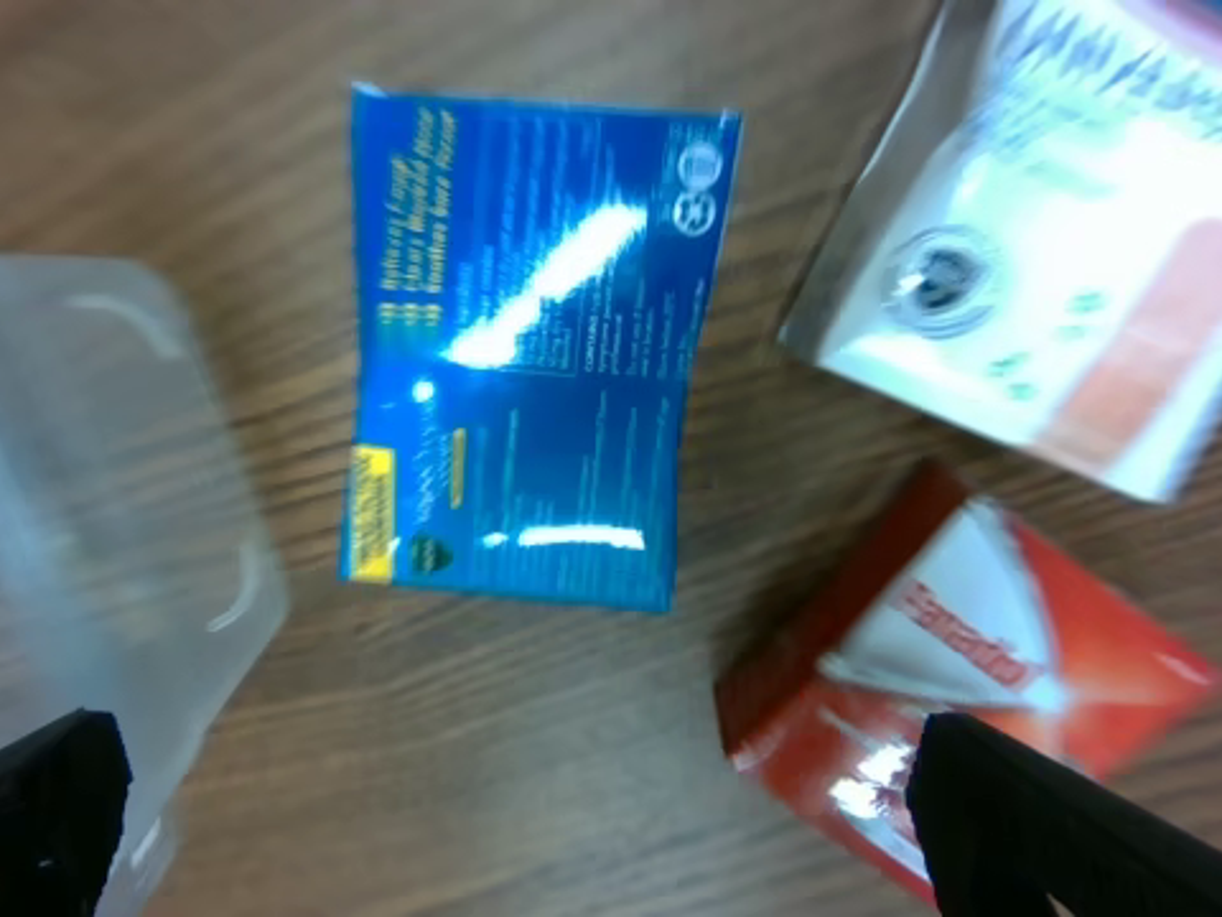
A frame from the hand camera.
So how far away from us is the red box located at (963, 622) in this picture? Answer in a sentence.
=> Seen from the camera, the red box located at (963, 622) lies at a depth of 186 millimetres.
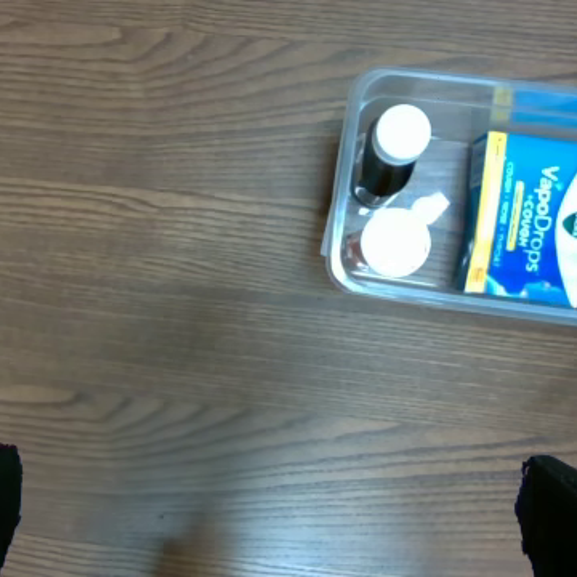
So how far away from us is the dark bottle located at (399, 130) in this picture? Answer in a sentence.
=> Seen from the camera, the dark bottle located at (399, 130) lies at a depth of 283 millimetres.
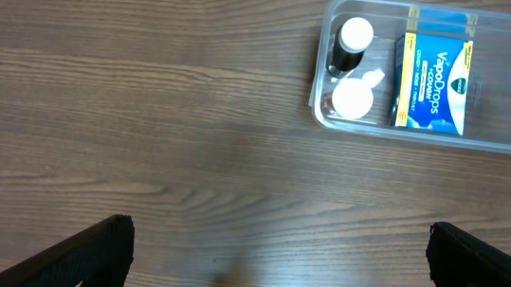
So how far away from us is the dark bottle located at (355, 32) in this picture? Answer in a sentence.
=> Seen from the camera, the dark bottle located at (355, 32) lies at a depth of 284 millimetres.
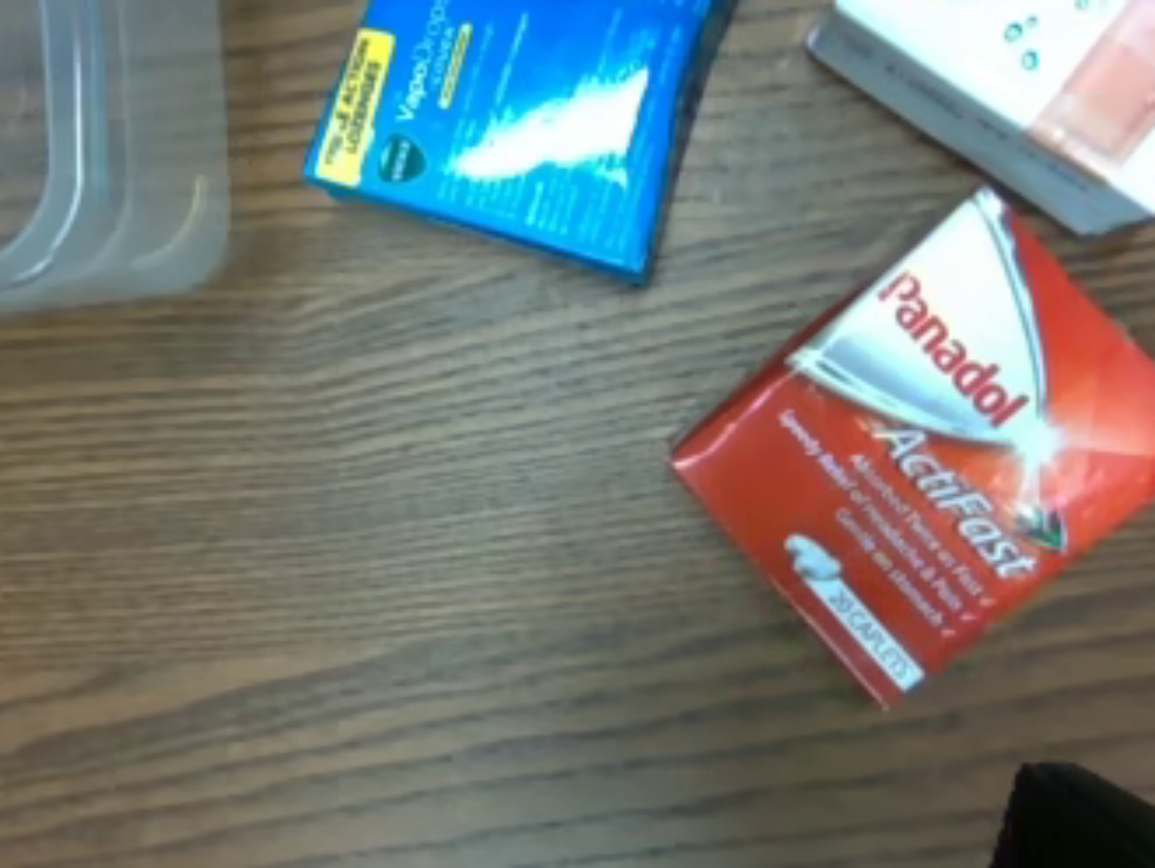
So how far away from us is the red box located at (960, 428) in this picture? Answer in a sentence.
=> Seen from the camera, the red box located at (960, 428) lies at a depth of 234 millimetres.
